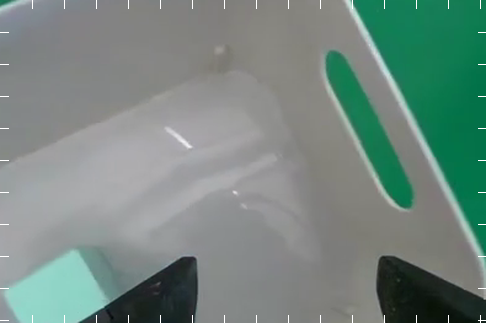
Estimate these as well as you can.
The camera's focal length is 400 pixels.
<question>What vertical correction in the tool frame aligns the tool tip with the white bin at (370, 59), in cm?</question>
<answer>5.7 up</answer>
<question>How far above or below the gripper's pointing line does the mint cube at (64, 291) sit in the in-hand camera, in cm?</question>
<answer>2.2 down</answer>
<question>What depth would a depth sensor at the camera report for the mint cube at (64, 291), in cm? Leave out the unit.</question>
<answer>14.5</answer>
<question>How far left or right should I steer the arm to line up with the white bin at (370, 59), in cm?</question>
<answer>2.4 right</answer>
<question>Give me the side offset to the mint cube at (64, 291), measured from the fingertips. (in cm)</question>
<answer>7.8 left</answer>
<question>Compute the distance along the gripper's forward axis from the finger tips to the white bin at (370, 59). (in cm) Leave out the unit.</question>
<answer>2.4</answer>
